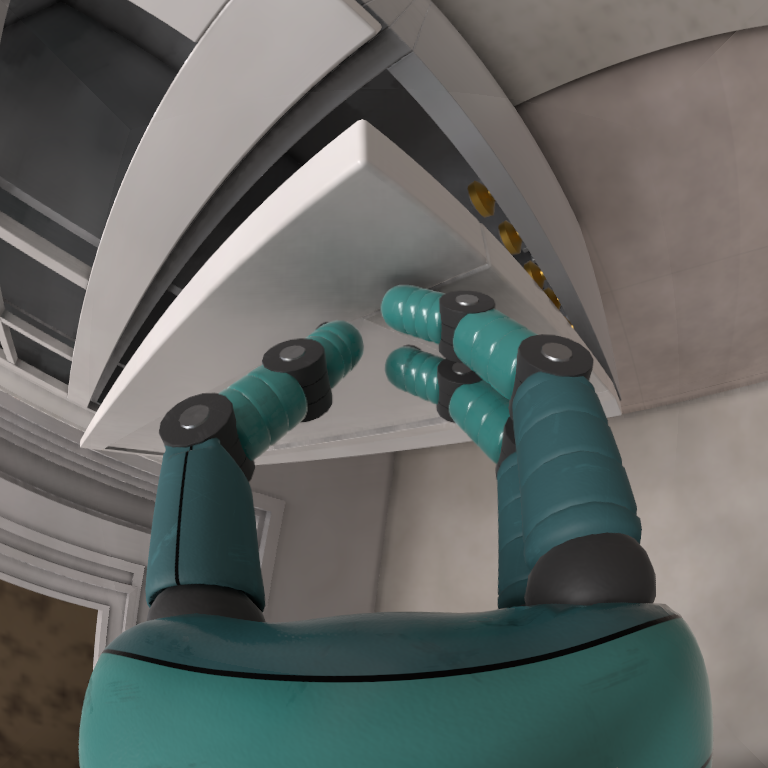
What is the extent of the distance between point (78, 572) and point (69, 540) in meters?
0.093

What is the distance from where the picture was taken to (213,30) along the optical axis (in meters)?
0.098

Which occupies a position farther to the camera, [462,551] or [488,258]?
[462,551]

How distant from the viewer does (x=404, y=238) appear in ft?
0.324

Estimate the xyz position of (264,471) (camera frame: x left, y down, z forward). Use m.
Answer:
(0.416, 0.304, 1.239)

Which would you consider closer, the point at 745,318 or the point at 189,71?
the point at 189,71

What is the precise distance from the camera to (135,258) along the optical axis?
23.9 centimetres

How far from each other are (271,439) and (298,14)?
6.36 inches

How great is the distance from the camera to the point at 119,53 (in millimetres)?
267

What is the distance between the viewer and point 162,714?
0.022m

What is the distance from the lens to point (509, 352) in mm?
82

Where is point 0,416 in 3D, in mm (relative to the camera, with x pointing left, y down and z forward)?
(1041, 88, 635)

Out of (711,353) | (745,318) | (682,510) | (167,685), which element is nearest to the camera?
(167,685)

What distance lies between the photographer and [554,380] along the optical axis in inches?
2.65

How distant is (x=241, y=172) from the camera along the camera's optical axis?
0.193m

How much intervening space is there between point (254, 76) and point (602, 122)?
0.481m

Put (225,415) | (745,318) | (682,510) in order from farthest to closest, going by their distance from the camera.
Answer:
(682,510) > (745,318) > (225,415)

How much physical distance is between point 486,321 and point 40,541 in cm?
118.0

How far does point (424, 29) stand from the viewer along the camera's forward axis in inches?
6.35

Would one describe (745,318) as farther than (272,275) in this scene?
Yes

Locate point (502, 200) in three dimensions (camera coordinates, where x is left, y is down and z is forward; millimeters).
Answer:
(-69, -107, 193)

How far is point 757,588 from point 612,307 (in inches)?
37.82

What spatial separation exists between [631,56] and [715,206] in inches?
12.28
